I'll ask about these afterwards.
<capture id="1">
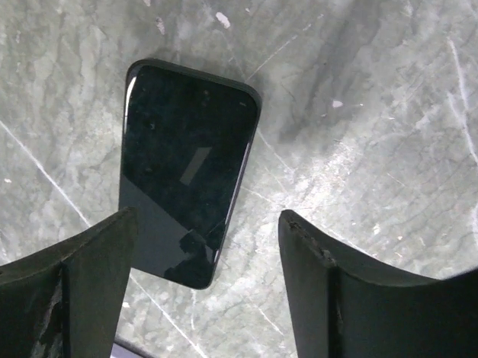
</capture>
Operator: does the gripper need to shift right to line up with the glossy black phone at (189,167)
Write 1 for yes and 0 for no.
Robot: 0
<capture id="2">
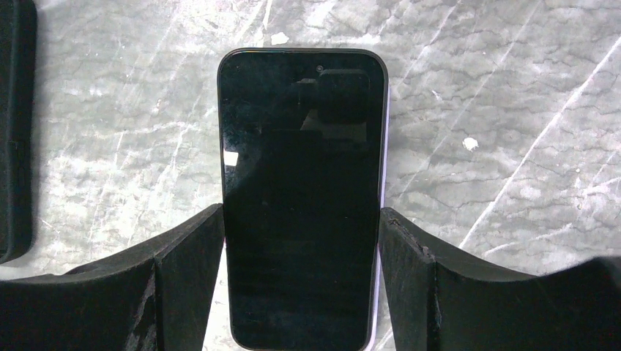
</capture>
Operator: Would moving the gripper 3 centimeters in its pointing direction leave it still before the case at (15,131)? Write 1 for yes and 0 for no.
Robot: 1
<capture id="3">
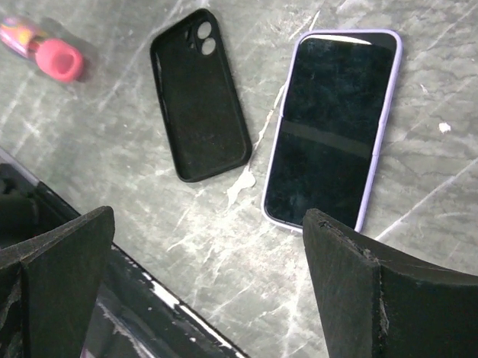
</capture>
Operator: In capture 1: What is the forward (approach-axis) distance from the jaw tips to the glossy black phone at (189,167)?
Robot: That'd be 4.1 centimeters.
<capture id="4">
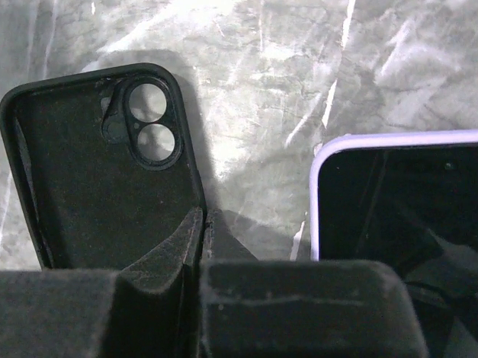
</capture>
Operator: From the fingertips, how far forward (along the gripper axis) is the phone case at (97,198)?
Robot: Around 1.9 centimeters forward.
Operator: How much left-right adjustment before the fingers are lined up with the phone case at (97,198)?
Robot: I'd say 5.9 centimeters left.
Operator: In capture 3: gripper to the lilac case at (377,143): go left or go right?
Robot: Right, as far as I can tell.
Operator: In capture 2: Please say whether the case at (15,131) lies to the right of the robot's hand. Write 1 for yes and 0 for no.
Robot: 0
